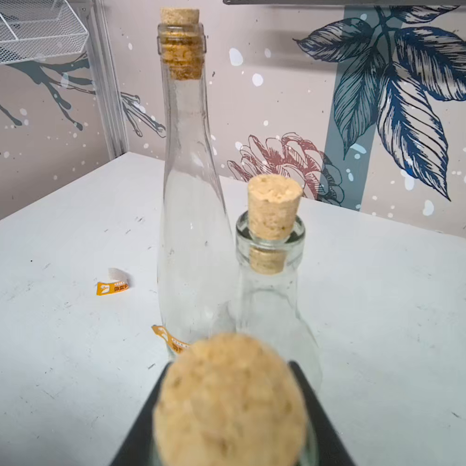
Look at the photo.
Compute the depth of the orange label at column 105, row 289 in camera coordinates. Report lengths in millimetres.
It's roughly 447 mm from the lens.
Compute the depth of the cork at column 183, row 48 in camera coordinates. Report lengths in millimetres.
It's roughly 181 mm from the lens.
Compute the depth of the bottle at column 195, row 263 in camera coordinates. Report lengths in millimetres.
It's roughly 238 mm from the lens.
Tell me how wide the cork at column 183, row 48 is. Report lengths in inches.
roughly 1.0 in
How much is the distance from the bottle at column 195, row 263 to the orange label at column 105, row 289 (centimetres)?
My estimate is 26.9 cm.
